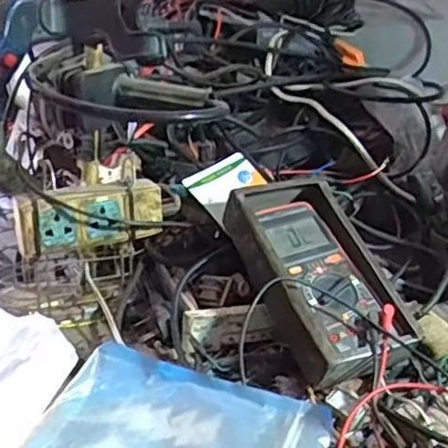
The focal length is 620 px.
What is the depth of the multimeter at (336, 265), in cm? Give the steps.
Endpoints: (251, 186), (368, 373)
True size ≈ 21.1 cm
Apparent size = √((368 − 251)² + (373 − 186)²) = 221 px
Distance from the camera = focal length × true size / apparent size = 620 × 21.1 / 221 = 59.2 cm
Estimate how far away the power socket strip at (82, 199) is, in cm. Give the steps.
Endpoints: (14, 230), (162, 203)
True size ≈ 14.1 cm
Apparent size = √((162 − 14)² + (230 − 203)²) = 150 px
Distance from the camera = focal length × true size / apparent size = 620 × 14.1 / 150 = 58.3 cm
